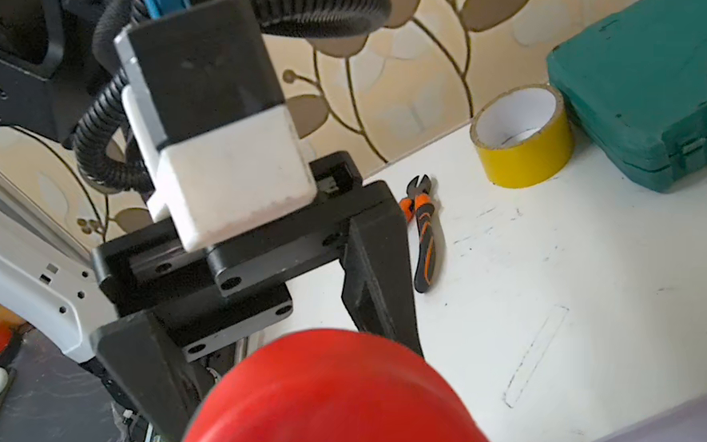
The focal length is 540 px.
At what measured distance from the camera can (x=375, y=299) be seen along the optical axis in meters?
0.184

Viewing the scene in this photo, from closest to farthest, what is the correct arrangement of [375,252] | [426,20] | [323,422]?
[323,422]
[375,252]
[426,20]

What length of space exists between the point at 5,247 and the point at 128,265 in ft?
1.009

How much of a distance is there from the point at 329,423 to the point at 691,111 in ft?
1.467

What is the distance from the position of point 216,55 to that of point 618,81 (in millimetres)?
452

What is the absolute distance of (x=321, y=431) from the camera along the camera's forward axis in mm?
78

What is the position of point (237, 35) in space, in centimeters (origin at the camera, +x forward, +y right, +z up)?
(12.4, -2.7, 3.9)

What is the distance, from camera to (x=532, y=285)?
1.505 feet

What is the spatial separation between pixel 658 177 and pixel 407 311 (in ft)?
1.159

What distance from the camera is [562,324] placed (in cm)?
42.1

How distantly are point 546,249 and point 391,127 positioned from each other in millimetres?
308

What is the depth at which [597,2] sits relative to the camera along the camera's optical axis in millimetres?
662

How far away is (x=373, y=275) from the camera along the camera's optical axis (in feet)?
0.591

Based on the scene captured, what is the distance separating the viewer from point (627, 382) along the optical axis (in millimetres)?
370

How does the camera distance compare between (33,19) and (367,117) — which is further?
(367,117)

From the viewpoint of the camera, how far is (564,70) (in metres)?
0.535

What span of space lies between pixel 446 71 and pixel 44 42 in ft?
1.723

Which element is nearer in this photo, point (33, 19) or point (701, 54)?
point (33, 19)

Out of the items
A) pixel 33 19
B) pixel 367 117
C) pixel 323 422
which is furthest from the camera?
pixel 367 117

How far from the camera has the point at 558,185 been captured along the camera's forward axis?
0.519 m

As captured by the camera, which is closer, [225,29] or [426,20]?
[225,29]

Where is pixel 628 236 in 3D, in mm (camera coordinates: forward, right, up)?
(445, 218, -14)

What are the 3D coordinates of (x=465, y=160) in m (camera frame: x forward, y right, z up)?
(0.608, 0.121, 0.060)
